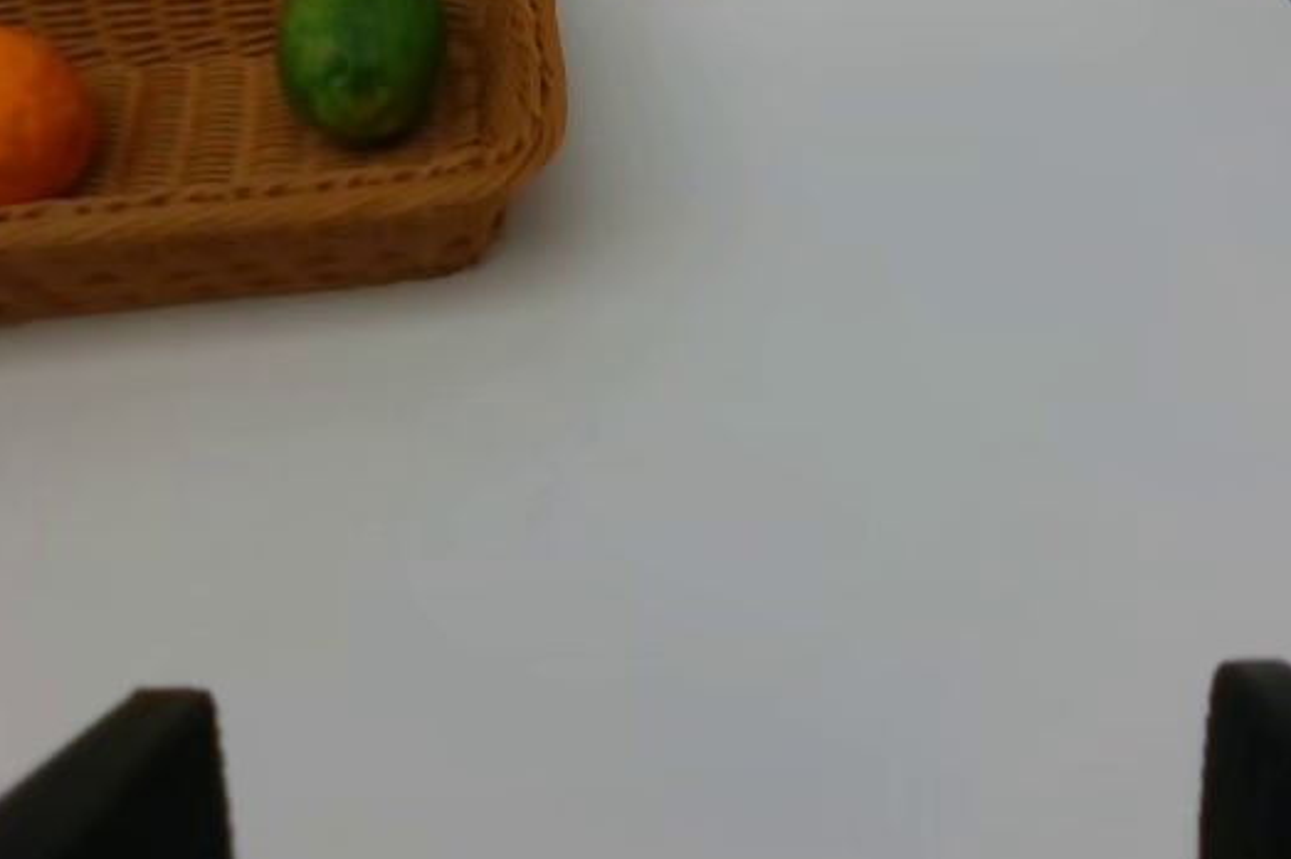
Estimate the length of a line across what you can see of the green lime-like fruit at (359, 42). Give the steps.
Actual size ≈ 5.5 cm
Opposite edges: (283, 23), (443, 63)
Apparent size = √((443 − 283)² + (63 − 23)²) = 165 px
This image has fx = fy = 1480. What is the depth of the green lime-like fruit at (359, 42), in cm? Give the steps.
Depth = focal length × actual size ÷ apparent size = 1480 × 5.5 ÷ 165 = 49.3 cm
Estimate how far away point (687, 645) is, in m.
0.400
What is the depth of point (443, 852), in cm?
36.6
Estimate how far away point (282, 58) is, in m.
0.503
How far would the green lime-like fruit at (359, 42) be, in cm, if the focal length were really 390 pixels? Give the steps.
Depth = focal length × actual size ÷ apparent size = 390 × 5.5 ÷ 165 = 13.0 cm
